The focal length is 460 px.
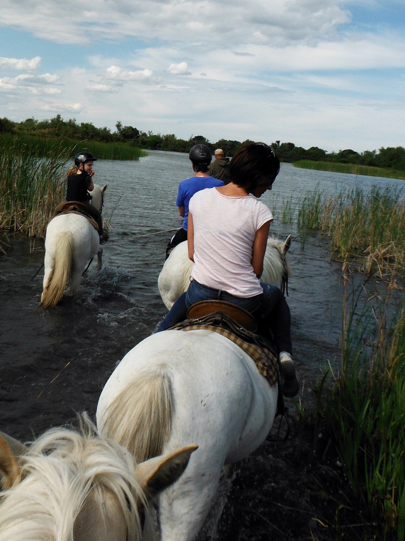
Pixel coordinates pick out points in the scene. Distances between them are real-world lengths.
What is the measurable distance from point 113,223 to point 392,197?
8.19 m

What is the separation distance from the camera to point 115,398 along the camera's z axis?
197 centimetres

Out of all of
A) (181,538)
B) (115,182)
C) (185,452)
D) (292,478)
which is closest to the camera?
(185,452)

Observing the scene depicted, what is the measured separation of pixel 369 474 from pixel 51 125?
4797 centimetres

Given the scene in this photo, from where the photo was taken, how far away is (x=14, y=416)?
13.4ft

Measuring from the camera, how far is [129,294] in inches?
303

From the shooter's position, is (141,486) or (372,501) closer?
(141,486)

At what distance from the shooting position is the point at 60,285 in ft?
21.0

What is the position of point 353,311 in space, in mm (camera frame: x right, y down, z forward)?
(1248, 338, 3851)

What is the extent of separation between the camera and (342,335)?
4.00m

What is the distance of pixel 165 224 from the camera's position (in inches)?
578

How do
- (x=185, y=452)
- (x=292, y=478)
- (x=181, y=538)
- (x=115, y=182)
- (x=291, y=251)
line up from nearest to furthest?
(x=185, y=452), (x=181, y=538), (x=292, y=478), (x=291, y=251), (x=115, y=182)

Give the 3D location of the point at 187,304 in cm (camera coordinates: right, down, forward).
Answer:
(-10, 22, 310)

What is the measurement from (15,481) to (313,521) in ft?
8.19

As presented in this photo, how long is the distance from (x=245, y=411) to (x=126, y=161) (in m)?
44.5

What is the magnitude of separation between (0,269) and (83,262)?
6.81ft

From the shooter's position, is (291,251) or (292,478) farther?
(291,251)

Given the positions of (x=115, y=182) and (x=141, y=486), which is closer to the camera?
(x=141, y=486)

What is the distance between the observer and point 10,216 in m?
10.1

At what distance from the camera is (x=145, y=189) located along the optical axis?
76.3 ft

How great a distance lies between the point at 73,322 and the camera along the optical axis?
629 cm

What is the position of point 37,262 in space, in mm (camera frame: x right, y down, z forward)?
(-3096, -159, 8825)

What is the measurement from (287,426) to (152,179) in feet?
88.4
